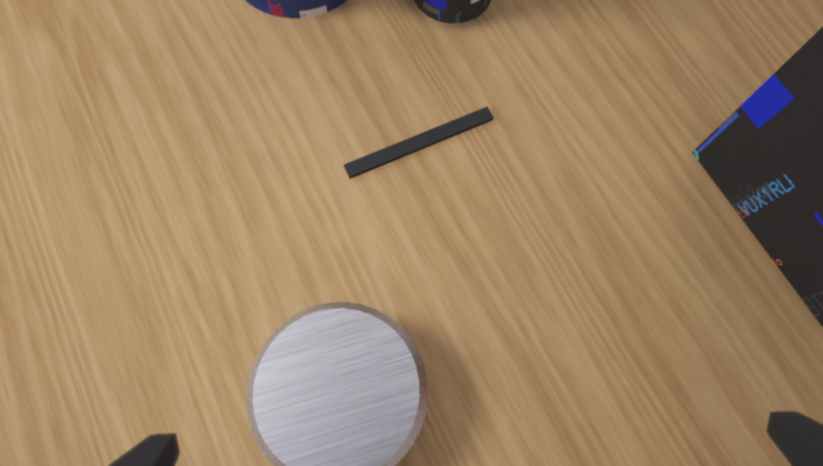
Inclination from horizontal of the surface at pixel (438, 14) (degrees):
90
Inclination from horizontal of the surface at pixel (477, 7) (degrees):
90
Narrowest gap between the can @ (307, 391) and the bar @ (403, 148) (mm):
80
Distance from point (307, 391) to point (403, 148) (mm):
152
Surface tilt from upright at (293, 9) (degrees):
2
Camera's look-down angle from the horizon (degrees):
71
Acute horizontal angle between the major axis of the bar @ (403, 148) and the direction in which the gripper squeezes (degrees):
23
